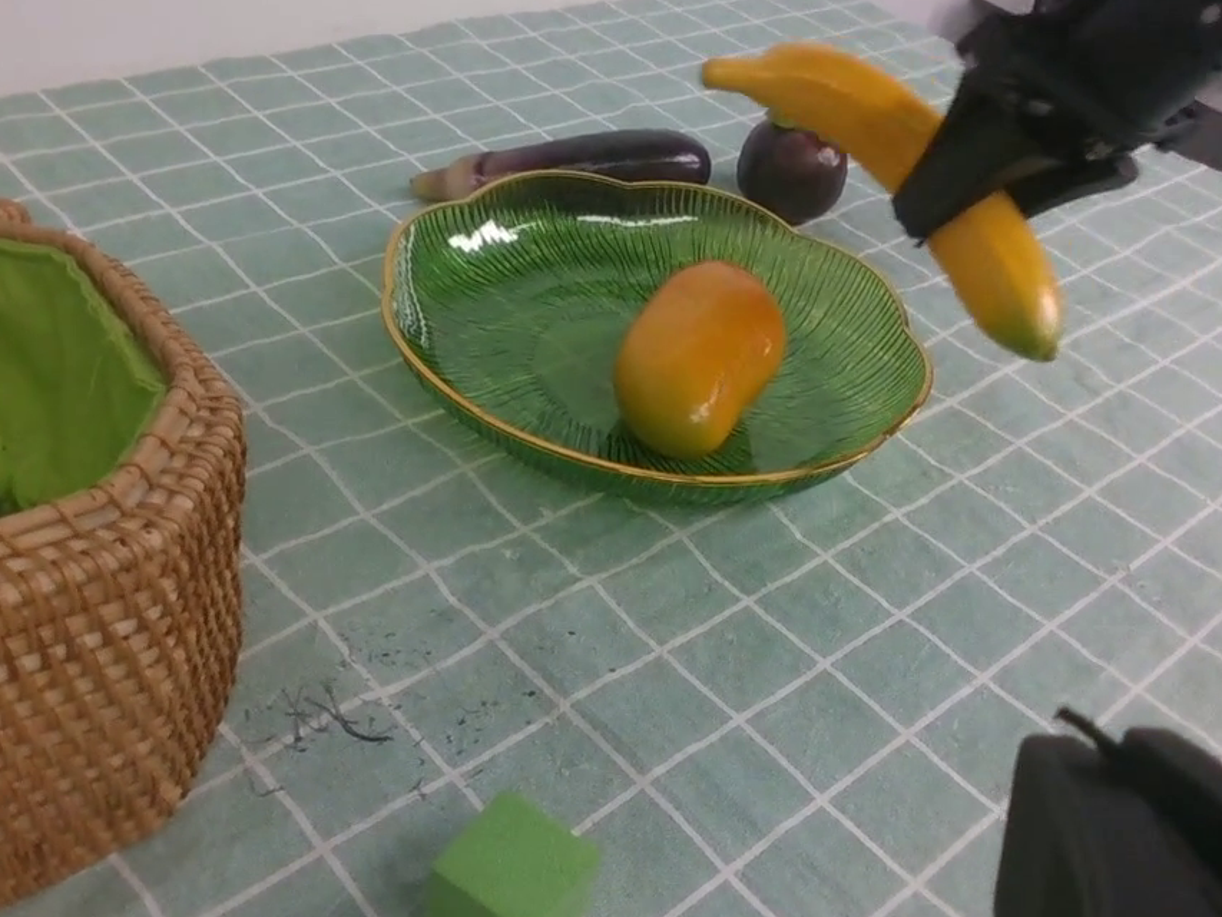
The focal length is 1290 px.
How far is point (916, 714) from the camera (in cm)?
48.6
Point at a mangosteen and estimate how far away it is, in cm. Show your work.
Pixel: (792, 172)
Edge pixels: (744, 143), (837, 199)
Apparent size = sqrt((837 - 744)**2 + (199 - 143)**2) = 109 px
Real size ~ 6.3 cm
Distance = focal length * real size / apparent size = 1290 * 6.3 / 109 = 74.6 cm
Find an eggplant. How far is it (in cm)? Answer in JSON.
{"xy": [589, 155], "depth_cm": 71.1}
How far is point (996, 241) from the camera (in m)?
0.48
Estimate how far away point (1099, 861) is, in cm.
9.3
